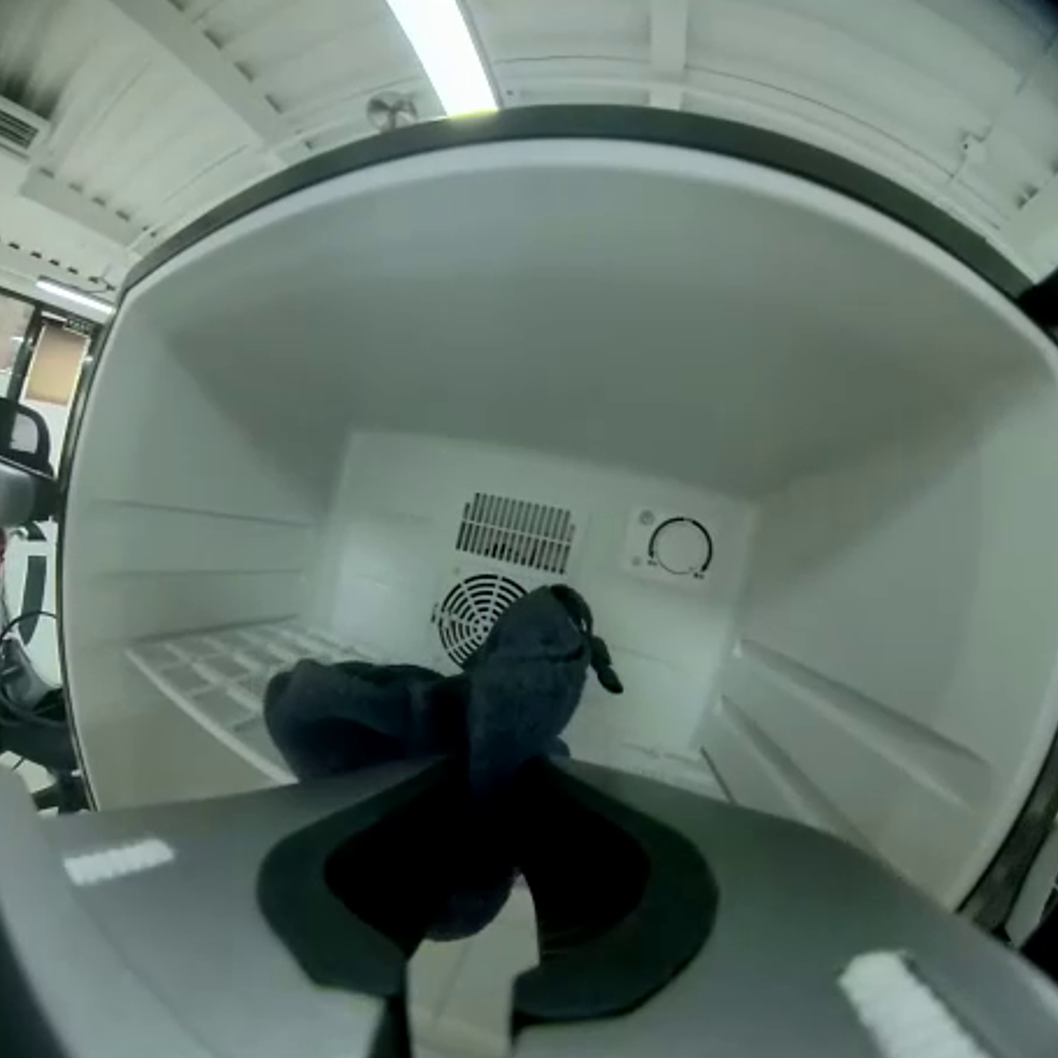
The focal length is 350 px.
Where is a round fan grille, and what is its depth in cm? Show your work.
Location: (473, 610)
Edges: (443, 643), (500, 575)
Span in pixels = √((500 − 443)² + (643 − 575)²) = 89 px
True span ≈ 7.1 cm
Distance from the camera = focal length × true span / span in pixels = 350 × 7.1 / 89 = 27.9 cm
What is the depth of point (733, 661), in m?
0.206
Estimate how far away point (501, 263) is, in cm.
8.3
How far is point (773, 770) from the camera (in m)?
0.130
